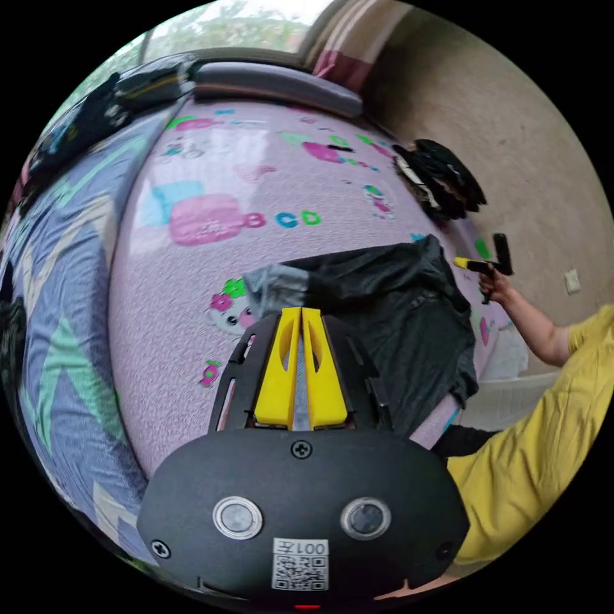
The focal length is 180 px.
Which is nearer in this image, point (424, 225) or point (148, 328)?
point (148, 328)

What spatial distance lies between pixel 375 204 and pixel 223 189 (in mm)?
408

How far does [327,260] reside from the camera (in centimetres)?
32.0

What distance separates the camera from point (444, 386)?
1.124ft

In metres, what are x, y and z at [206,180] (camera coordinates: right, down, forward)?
(-0.221, -0.286, 0.289)

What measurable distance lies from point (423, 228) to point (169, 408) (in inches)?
32.37

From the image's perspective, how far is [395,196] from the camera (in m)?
0.53

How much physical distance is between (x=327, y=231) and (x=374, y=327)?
0.708 feet

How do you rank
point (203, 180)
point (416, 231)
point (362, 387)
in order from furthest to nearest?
point (416, 231)
point (203, 180)
point (362, 387)

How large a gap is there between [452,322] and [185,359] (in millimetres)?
636

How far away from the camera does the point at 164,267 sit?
0.747 feet

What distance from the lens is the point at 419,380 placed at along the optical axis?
336 millimetres

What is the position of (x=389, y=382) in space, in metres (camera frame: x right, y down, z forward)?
(0.150, 0.130, 0.308)

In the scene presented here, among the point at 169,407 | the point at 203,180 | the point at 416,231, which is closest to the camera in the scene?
the point at 169,407

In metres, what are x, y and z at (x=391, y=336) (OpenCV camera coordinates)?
(0.160, 0.046, 0.333)

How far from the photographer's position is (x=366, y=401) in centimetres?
6.7

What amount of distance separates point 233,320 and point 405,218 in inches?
23.37

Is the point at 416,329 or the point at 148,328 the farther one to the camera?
the point at 416,329

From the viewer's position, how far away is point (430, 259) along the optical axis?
45.5 centimetres

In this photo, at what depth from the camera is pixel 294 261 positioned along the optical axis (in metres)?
0.29

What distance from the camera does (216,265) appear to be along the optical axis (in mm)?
260

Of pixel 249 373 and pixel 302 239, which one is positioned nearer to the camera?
pixel 249 373

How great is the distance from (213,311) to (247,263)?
0.10 meters
